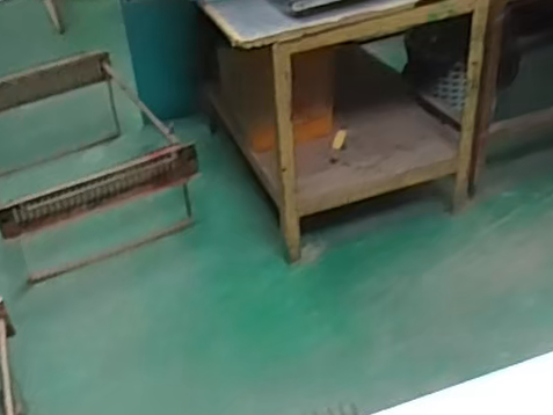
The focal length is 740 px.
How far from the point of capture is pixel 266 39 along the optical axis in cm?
116.5

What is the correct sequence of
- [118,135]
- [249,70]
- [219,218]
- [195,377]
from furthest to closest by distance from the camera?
1. [118,135]
2. [219,218]
3. [249,70]
4. [195,377]

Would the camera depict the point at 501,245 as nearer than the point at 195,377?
No

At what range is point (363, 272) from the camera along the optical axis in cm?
136.8

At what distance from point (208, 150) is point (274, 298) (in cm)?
53.0

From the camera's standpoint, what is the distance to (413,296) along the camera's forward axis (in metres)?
1.373

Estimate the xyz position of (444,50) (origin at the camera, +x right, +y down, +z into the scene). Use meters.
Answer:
(0.396, -0.370, 1.761)

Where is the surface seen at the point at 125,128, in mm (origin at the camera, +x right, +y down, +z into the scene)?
(-375, -198, 1841)

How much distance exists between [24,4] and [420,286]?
1.872 metres

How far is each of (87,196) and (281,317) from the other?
0.442 meters

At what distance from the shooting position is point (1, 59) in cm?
253.4

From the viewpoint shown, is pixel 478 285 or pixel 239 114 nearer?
pixel 478 285

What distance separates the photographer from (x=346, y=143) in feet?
4.972

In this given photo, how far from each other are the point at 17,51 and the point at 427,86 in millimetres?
1513

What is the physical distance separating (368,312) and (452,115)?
526 millimetres

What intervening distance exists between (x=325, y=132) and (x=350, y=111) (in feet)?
0.704

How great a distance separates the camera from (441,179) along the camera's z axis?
4.970ft

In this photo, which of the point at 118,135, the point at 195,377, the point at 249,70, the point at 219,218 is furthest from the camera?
the point at 118,135

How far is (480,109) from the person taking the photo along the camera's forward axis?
4.601 ft

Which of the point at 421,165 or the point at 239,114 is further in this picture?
the point at 239,114

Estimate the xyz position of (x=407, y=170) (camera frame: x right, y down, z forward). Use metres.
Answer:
(0.245, -0.068, 1.396)

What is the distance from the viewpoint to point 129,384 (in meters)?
1.265

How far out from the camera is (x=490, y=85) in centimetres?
139.8
